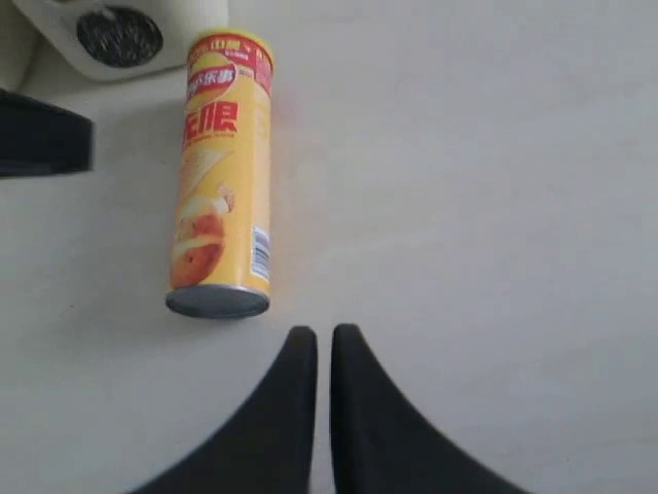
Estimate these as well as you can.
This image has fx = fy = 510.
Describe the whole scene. A yellow-orange snack canister with red lettering and a picture of potatoes rests on a pale surface. Part of a white object with a dark oval mark shows at the top left, and a blurry dark shape juts in from the left edge. Two dark gripper fingers reach in from the bottom, and the right side of the surface is clear.
I want to know how far the surface at x=272, y=128 is from the spot located at x=123, y=40. In m, please. Reply in plain English. Straight-line distance, the surface at x=272, y=128 to the spot located at x=123, y=40: 0.145 meters.
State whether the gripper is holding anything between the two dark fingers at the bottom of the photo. The gripper is empty, with nothing held between its fingers.
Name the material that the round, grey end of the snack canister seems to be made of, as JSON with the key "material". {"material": "metal"}
